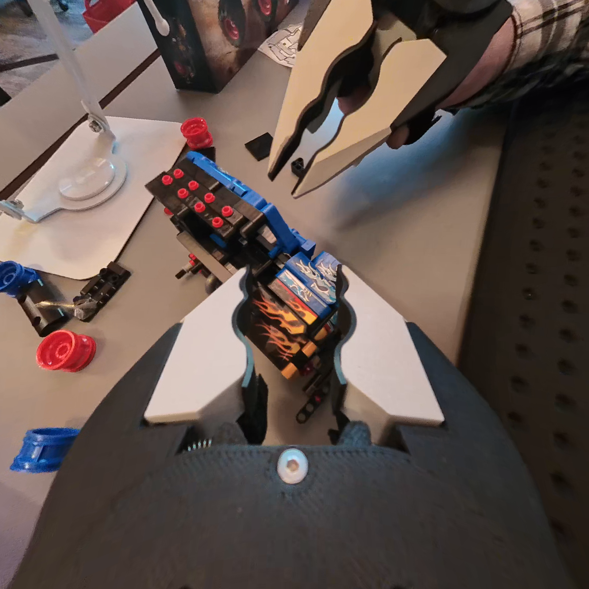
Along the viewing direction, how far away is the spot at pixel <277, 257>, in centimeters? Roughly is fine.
Roughly 15 cm.
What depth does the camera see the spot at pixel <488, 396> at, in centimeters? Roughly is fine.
Looks like 15 cm.
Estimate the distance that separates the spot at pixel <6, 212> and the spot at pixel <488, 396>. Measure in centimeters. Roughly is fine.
I'd say 44 cm.
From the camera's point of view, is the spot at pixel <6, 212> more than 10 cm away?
Yes
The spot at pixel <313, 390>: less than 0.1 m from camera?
No
